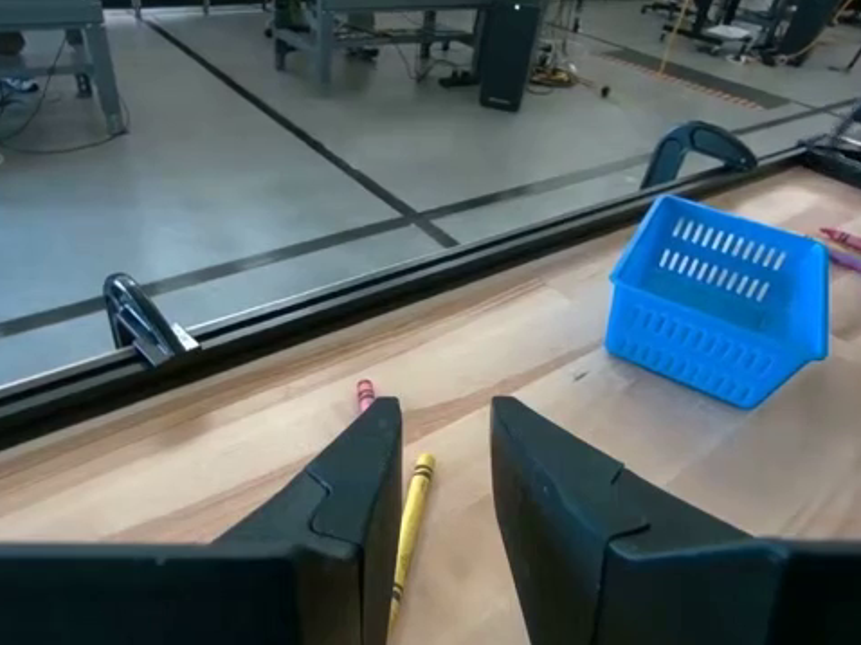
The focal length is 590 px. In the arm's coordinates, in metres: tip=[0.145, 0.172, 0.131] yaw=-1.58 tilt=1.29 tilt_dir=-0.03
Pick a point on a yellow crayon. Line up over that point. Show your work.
Yellow crayon: pixel (422, 471)
Going straight down, the gripper lands: below the picture
Offset right in the picture ≈ 0.013 m
Offset up in the picture ≈ 0.107 m
Picture right, in the arm's axes = (cos(yaw), sin(yaw)) = (cos(-1.58), sin(-1.58)) = (-0.009, -1.000)
Picture up, in the arm's axes = (-sin(yaw), cos(yaw)) = (1.000, -0.009)
Move = offset right × picture right + offset up × picture up = 0.013 × (-0.009, -1.000) + 0.107 × (1.000, -0.009) = (0.107, -0.014) m
Goal = tip + move = (0.145, 0.172) + (0.107, -0.014) = (0.252, 0.158) m
Distance to move = √(0.107² + (-0.014)²) = 0.108 m
Lined up already (within 0.02 m)? 0.108 ≥ 0.02, so no
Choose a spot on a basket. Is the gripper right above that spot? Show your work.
Basket: pixel (714, 294)
Going straight down, the gripper lands: below the picture
Offset right in the picture ≈ 0.239 m
Offset up in the picture ≈ 0.290 m
Picture right, in the arm's axes = (cos(yaw), sin(yaw)) = (cos(-1.58), sin(-1.58)) = (-0.009, -1.000)
Picture up, in the arm's axes = (-sin(yaw), cos(yaw)) = (1.000, -0.009)
Move = offset right × picture right + offset up × picture up = 0.239 × (-0.009, -1.000) + 0.290 × (1.000, -0.009) = (0.288, -0.242) m
Goal = tip + move = (0.145, 0.172) + (0.288, -0.242) = (0.433, -0.070) m
Distance to move = √(0.288² + (-0.242)²) = 0.376 m
Lined up (within 0.02 m)? 0.376 ≥ 0.02, so no
